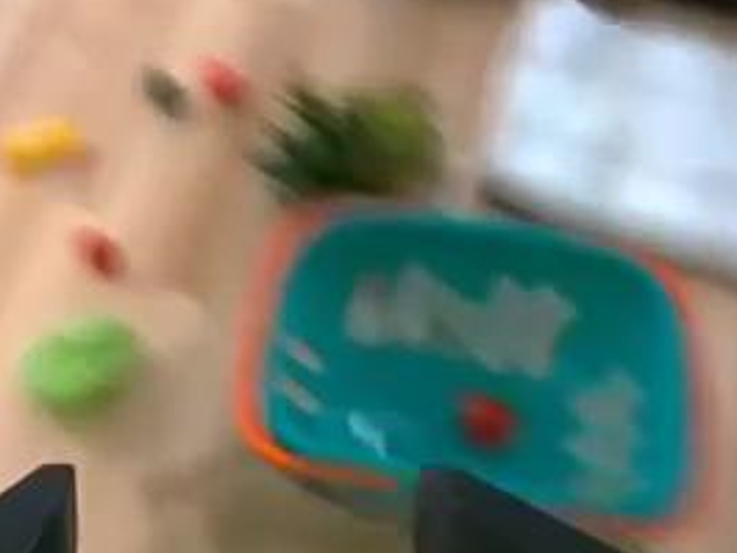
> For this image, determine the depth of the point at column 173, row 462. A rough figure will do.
21 in
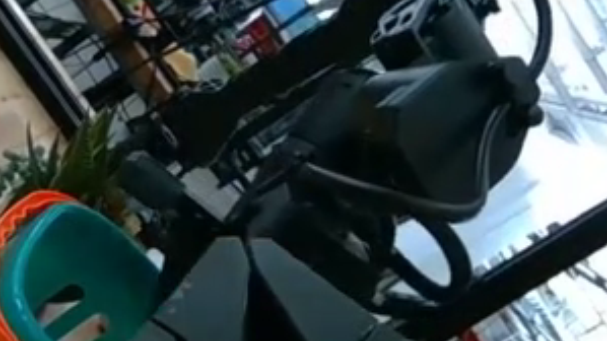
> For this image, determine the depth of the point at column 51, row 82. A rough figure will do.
30 in
